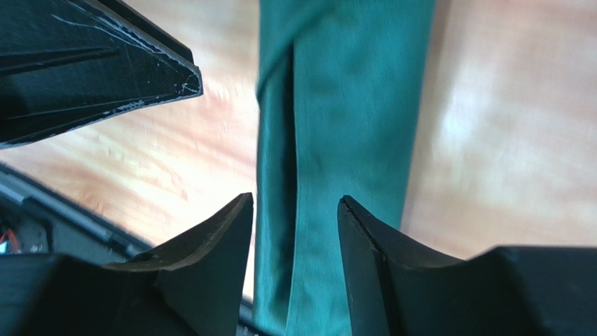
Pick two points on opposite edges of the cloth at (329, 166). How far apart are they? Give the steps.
Physical span ≈ 8.9 cm
Opposite edges: (257, 164), (408, 169)
Apparent span = √((408 − 257)² + (169 − 164)²) = 151 px
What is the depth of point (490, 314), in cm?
3.4
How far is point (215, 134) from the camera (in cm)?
22.2
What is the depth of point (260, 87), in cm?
17.6
